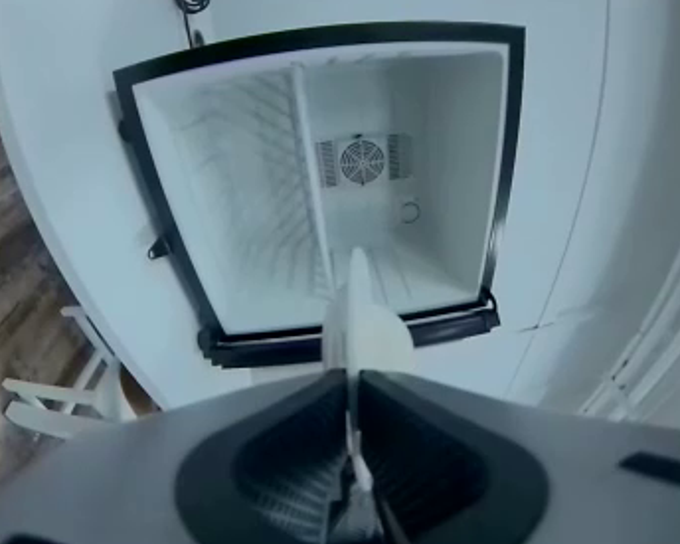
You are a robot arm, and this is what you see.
Measured from the camera, the spot at 255,14 is 50.0 centimeters away.
Weighing the spot at 554,226 against the spot at 439,147 for camera distance, the nearer is the spot at 439,147.
Measured from the camera, the spot at 127,275 is 30.7 centimeters away.
Depth comparison of the spot at 246,93 and the spot at 242,416: the farther is the spot at 246,93.
The spot at 121,153 is at a depth of 29.1 centimeters.
Measured in 3D, the distance from the spot at 554,226 to the spot at 242,416 is 153.4 centimeters.
A straight line from the spot at 255,14 to the spot at 439,147 would be 50.5 centimeters long.
